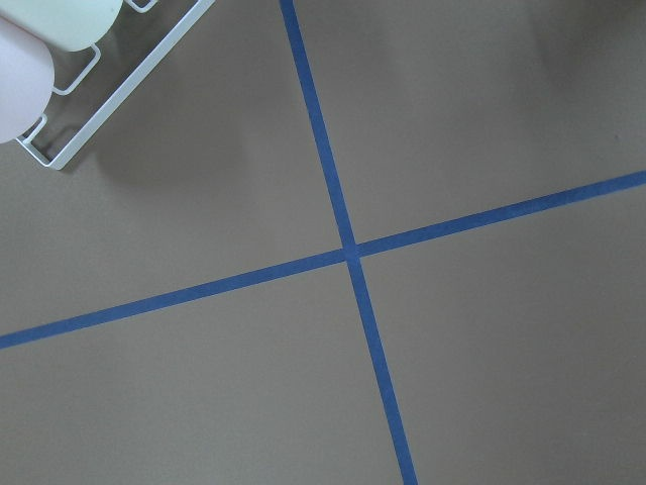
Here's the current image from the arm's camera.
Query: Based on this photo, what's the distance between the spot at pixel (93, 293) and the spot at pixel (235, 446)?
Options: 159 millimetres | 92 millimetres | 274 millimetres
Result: 159 millimetres
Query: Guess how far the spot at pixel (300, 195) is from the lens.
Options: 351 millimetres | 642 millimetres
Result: 351 millimetres
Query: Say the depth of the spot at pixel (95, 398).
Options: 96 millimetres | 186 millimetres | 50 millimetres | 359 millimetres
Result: 359 millimetres
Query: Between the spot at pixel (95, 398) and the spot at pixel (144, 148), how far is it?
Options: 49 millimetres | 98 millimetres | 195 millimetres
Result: 195 millimetres
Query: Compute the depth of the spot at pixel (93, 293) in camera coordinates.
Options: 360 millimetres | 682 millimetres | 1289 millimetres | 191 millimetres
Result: 360 millimetres
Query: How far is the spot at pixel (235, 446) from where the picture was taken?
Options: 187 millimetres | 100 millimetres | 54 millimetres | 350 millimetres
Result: 350 millimetres
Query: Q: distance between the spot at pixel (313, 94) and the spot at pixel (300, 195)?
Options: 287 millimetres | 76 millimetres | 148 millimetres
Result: 76 millimetres
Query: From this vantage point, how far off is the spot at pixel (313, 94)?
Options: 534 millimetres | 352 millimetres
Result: 352 millimetres
